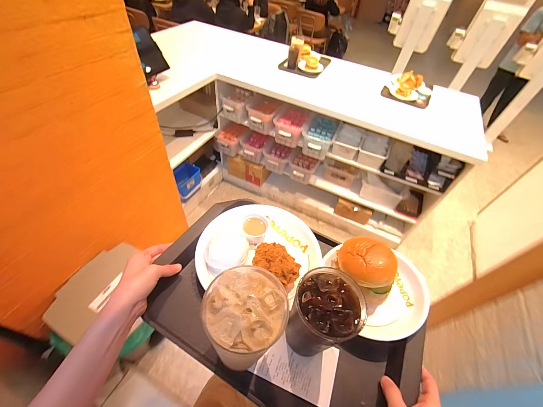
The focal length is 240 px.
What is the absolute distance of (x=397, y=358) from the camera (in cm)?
36.0

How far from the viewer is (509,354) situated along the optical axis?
1.291ft

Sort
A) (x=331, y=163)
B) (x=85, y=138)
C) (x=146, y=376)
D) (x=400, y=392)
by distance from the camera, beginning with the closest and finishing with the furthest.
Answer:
(x=400, y=392) → (x=85, y=138) → (x=146, y=376) → (x=331, y=163)

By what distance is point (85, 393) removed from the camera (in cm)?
27.9

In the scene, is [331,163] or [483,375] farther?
[331,163]

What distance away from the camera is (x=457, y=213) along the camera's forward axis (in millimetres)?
2200

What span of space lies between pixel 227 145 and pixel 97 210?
1032 mm

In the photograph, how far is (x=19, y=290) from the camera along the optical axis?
84.9 cm

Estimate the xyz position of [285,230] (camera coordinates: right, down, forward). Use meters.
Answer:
(0.029, 0.056, 0.503)

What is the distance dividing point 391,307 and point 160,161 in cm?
118.6

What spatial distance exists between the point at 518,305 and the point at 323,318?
396mm

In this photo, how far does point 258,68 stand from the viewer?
164.0cm

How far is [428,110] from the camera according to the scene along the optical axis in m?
1.417

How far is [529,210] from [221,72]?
222.2cm

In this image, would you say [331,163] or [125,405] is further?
[331,163]

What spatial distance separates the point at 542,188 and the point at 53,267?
8.649 feet

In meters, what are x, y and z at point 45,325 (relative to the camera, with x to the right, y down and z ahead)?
(-0.895, 0.482, 0.965)

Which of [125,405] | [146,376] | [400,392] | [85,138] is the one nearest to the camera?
[400,392]

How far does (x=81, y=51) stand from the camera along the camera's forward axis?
2.523 ft

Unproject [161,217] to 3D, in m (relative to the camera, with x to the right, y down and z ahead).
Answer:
(-0.620, 0.076, 1.378)

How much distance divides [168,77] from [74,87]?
727 millimetres

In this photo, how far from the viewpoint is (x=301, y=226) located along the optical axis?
1.632 ft
